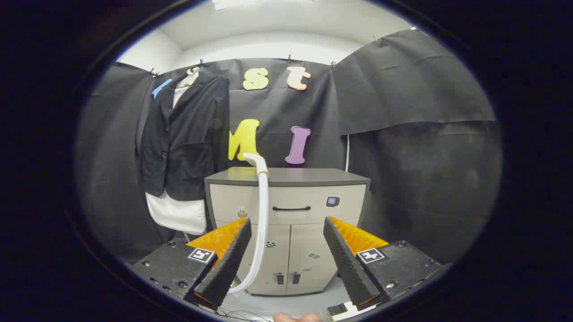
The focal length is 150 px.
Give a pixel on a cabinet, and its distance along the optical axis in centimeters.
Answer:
[286,214], 39.6 centimeters

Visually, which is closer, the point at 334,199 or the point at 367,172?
the point at 334,199

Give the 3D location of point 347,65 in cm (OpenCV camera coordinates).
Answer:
(43.3, -88.3, 77.7)

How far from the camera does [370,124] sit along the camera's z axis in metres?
0.73

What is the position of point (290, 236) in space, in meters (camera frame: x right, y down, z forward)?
(0.002, 0.244, 0.401)

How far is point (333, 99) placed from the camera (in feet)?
3.28

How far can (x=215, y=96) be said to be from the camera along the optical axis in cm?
45.6

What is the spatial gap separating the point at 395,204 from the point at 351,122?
650mm

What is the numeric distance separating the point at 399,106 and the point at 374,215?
716 mm

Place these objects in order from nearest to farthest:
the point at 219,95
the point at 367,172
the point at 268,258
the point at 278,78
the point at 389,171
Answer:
the point at 268,258 → the point at 219,95 → the point at 389,171 → the point at 367,172 → the point at 278,78

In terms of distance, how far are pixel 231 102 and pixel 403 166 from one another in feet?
3.75

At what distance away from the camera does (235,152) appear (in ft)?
2.93

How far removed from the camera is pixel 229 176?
42.4 cm

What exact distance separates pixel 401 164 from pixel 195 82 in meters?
1.05

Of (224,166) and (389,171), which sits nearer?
(224,166)

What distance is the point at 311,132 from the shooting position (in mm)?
1029

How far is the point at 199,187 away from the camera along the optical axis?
1.414 feet

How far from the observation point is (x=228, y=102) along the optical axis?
0.52m
